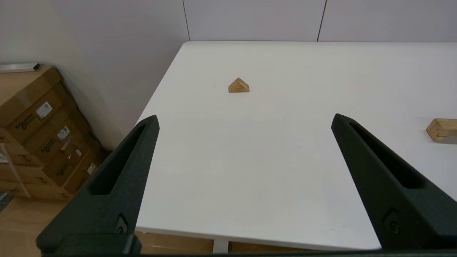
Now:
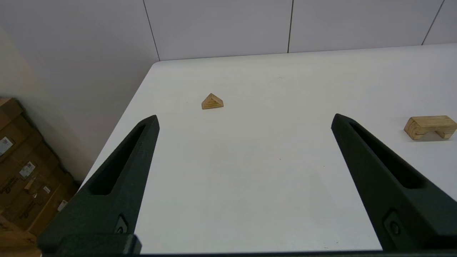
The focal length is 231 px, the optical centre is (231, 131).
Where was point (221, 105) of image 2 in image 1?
[247, 89]
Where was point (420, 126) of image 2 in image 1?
[443, 128]
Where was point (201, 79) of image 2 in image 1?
[229, 62]
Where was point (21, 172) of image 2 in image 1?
[58, 134]
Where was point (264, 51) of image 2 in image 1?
[293, 38]
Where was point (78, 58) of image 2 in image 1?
[113, 33]
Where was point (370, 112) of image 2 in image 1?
[393, 109]
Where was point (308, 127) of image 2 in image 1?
[329, 119]
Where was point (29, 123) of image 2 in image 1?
[66, 91]
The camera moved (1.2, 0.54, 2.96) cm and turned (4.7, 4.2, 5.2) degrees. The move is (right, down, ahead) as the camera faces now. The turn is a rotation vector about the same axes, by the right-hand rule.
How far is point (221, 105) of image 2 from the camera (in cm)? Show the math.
In image 1: (247, 89)
Lens distortion: small
Corrected for the turn = (247, 89) rotated by (-4.7, -4.2, -5.2) degrees = (227, 108)
Disparity in x = 227 − 221 = 6 px, too small to triangulate
Depth ≈ 50.6 cm
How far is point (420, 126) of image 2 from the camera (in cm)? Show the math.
In image 1: (443, 128)
Lens distortion: small
Corrected for the turn = (443, 128) rotated by (-4.7, -4.2, -5.2) degrees = (413, 129)
Disparity in x = 413 − 420 = -7 px, too small to triangulate
Depth ≈ 37.7 cm
